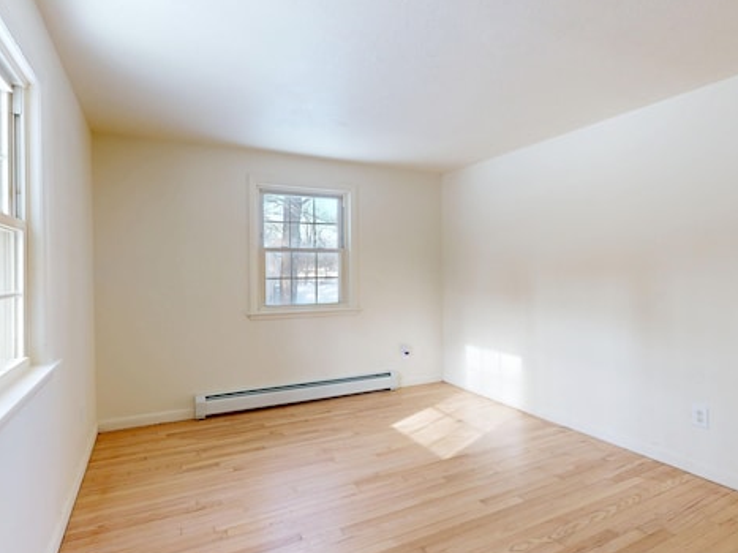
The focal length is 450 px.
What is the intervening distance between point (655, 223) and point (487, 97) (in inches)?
52.4

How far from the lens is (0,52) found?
1.48 metres

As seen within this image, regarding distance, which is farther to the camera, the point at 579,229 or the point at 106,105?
the point at 579,229

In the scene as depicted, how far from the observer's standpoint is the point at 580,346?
132 inches

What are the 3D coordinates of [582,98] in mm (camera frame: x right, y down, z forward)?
(1296, -1082, 2756)

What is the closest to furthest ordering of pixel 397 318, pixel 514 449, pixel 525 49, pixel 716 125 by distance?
pixel 525 49 → pixel 716 125 → pixel 514 449 → pixel 397 318

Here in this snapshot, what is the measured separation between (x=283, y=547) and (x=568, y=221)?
9.45 feet

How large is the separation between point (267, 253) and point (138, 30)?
2.25 meters

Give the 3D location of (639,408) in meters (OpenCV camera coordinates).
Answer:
(1.77, 0.87, 2.98)

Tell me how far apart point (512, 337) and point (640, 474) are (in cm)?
147

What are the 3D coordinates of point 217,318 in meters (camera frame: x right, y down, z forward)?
(-1.29, 0.35, 3.79)

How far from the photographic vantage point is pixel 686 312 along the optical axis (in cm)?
271

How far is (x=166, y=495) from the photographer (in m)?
2.45

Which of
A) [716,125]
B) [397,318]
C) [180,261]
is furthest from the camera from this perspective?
[397,318]

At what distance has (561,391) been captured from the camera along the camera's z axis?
3510 millimetres

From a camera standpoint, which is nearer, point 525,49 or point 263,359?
point 525,49

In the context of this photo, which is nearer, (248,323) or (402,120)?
(402,120)

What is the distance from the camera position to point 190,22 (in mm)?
1907

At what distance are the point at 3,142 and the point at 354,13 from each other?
144 centimetres

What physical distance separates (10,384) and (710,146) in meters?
3.52

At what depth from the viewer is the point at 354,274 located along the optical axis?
4362mm

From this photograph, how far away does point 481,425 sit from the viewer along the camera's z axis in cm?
351

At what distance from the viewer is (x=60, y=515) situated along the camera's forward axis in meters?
2.05
